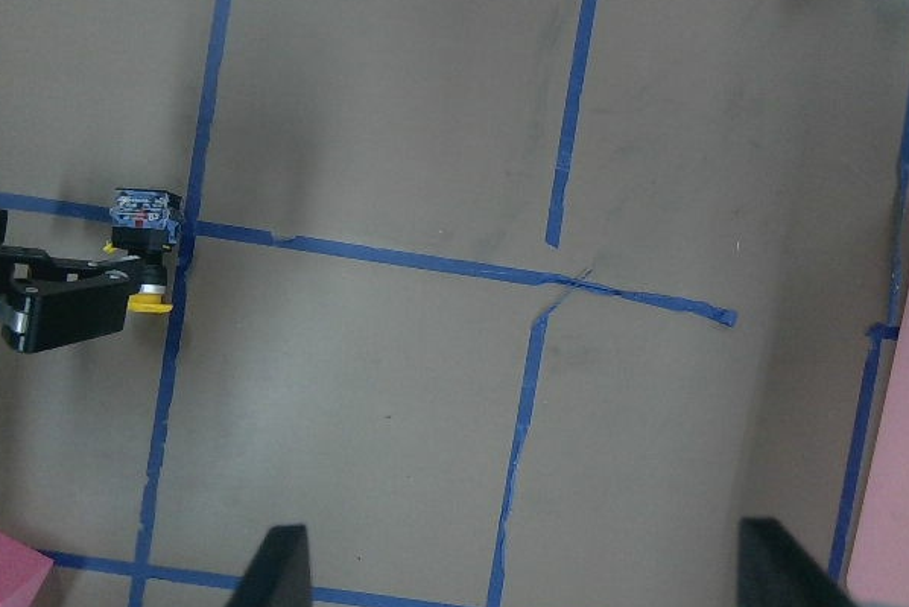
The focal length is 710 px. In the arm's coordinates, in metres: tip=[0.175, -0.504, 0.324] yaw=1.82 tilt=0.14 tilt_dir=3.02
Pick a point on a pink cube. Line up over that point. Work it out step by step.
Pink cube: pixel (12, 571)
Spot straight below the gripper: (466, 380)
Error right in the picture ≈ -0.293 m
Error up in the picture ≈ -0.110 m
Picture right, in the arm's axes = (cos(yaw), sin(yaw)) = (cos(1.82), sin(1.82)) = (-0.247, 0.969)
Picture up, in the arm's axes = (-sin(yaw), cos(yaw)) = (-0.969, -0.247)
Move = error right × picture right + error up × picture up = -0.293 × (-0.247, 0.969) + (-0.110) × (-0.969, -0.247) = (0.179, -0.257) m
Target = tip + move = (0.175, -0.504) + (0.179, -0.257) = (0.354, -0.761) m
Length of the move = √(0.179² + (-0.257)²) = 0.313 m
Already lined up (within 0.02 m)? 0.313 ≥ 0.02, so no
